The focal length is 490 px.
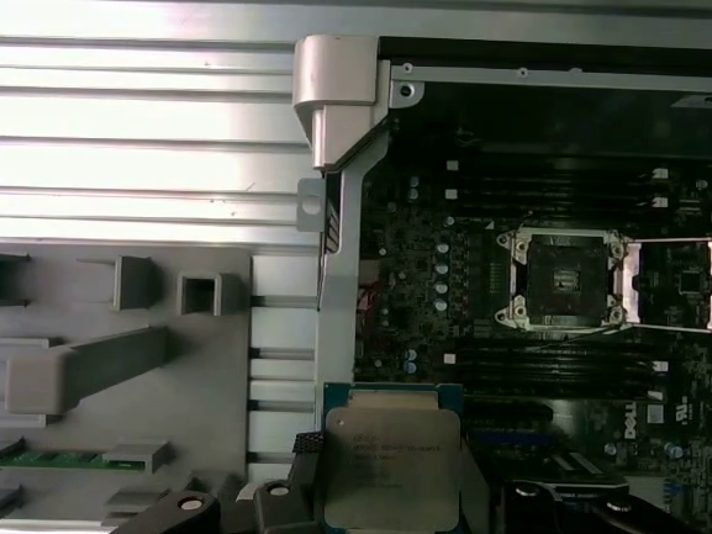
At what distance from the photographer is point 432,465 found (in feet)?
0.499

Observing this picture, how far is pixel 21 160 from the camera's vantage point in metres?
0.385

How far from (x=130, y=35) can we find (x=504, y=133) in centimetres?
30.2

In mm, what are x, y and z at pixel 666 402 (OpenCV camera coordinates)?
(226, 99, 350)

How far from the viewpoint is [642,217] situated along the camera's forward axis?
352 mm

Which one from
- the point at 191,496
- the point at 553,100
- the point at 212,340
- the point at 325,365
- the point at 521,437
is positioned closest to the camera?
the point at 191,496

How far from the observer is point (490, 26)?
38.1 cm

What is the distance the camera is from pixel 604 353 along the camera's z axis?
348 mm

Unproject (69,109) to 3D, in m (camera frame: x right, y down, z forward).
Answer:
(-0.226, -0.125, 0.385)

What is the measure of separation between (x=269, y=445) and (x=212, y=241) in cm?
16.3

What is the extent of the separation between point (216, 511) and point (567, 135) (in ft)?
0.945

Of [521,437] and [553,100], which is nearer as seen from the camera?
[553,100]

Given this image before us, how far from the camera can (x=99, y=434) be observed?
1.217ft

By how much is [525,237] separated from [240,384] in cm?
23.8

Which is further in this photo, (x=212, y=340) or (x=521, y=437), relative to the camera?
(x=212, y=340)

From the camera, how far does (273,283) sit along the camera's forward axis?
37.8 centimetres

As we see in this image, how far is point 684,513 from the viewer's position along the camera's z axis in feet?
1.143

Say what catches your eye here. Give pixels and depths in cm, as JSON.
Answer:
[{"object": "cpu", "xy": [390, 471], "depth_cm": 15.3}]
